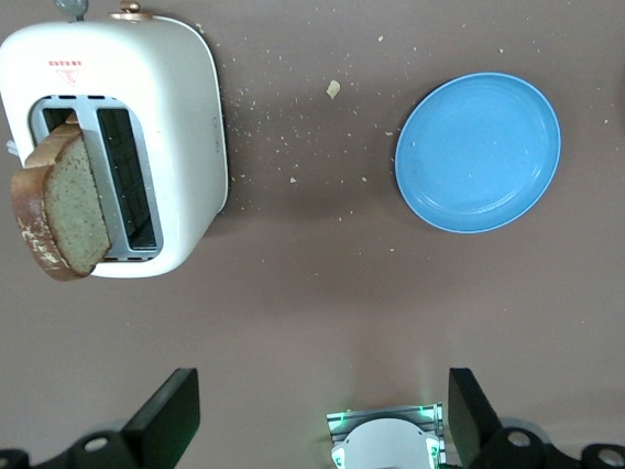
Input: Were the toaster dragged directly away from the gripper, would it drift right or left in this view?
Output: Left.
Input: If the toaster were nudged away from the picture's centre line, which way would it travel, right or left?
Output: Left.
